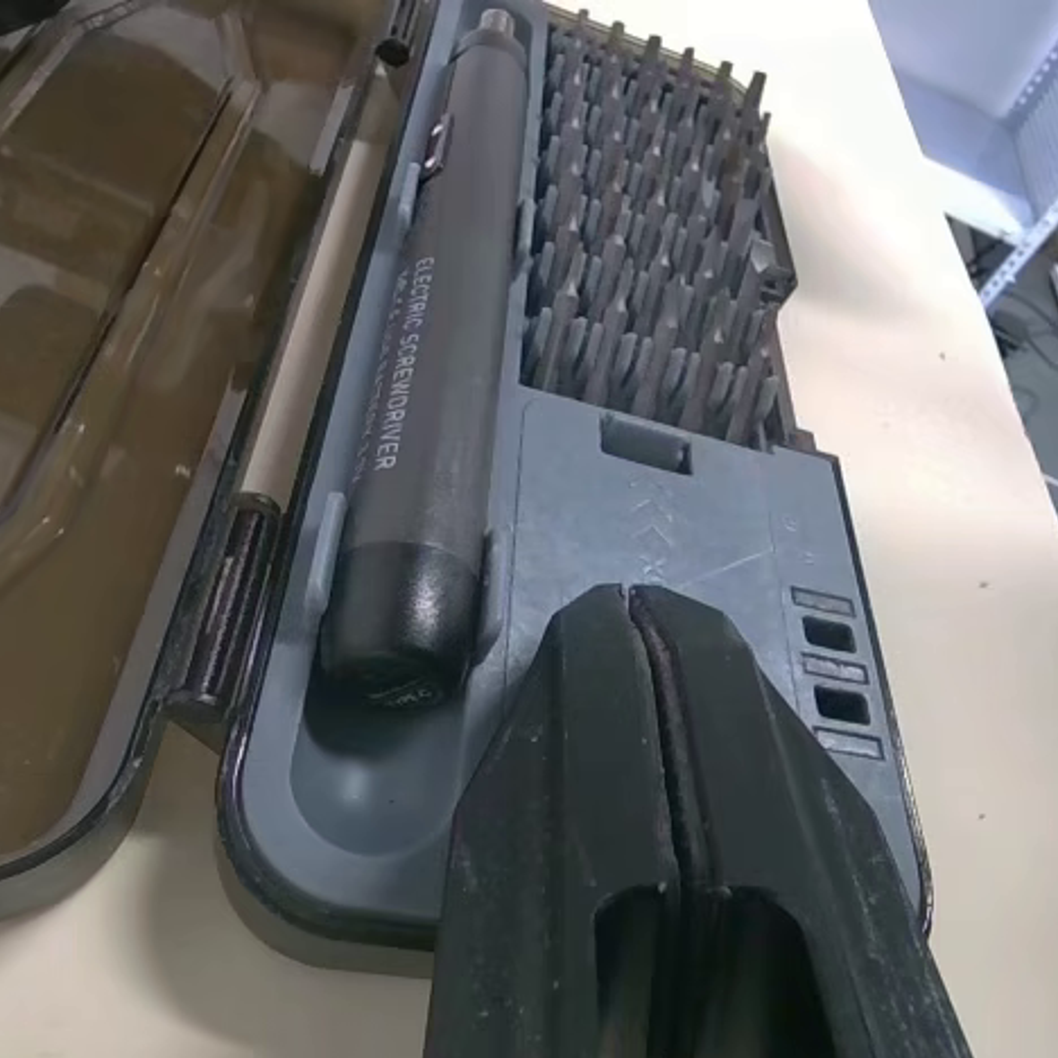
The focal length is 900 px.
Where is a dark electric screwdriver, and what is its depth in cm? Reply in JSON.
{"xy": [399, 631], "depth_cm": 9.4}
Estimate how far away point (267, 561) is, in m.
0.11
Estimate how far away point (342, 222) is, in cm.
15.6
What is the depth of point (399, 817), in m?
0.09
